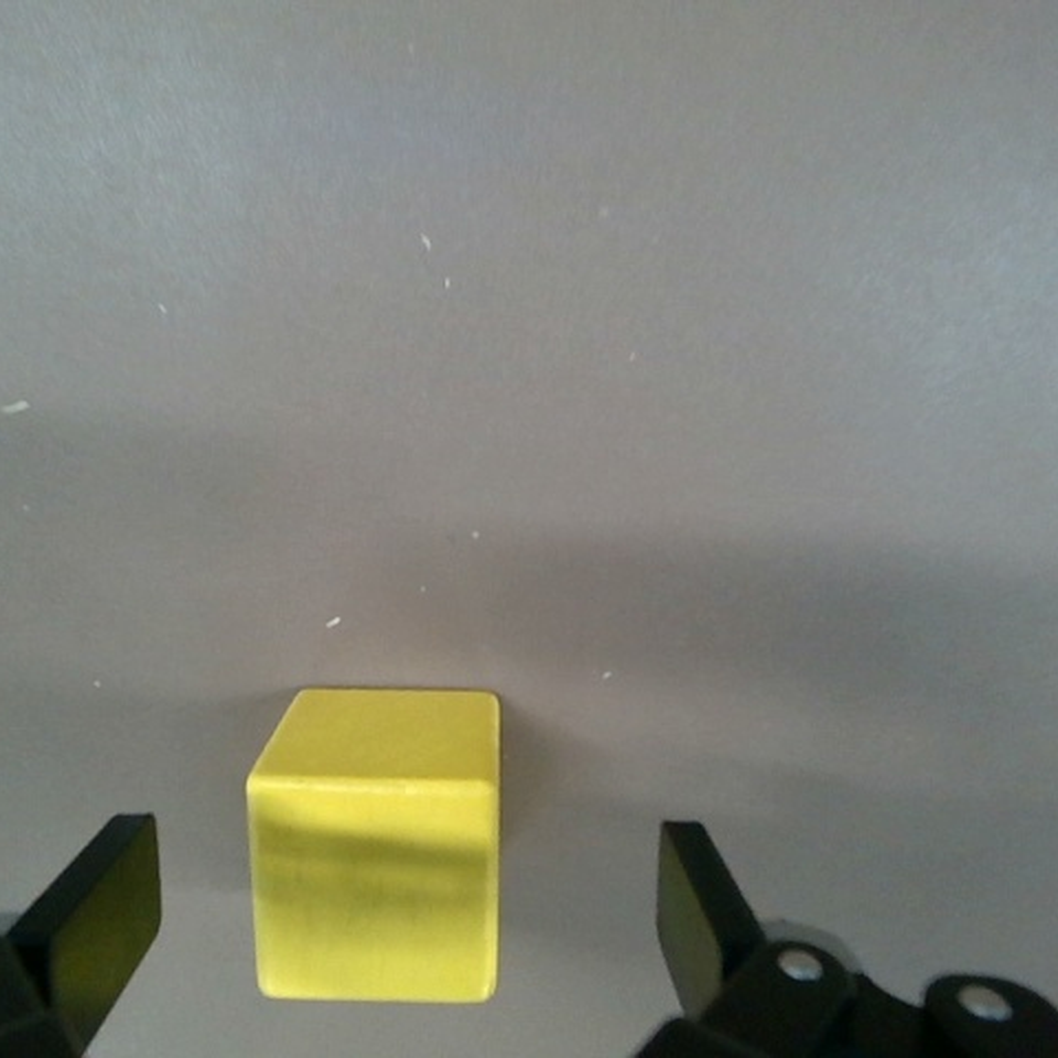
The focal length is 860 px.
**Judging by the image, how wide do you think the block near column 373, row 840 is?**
4.9 cm

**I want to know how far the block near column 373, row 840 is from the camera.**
16.7 cm

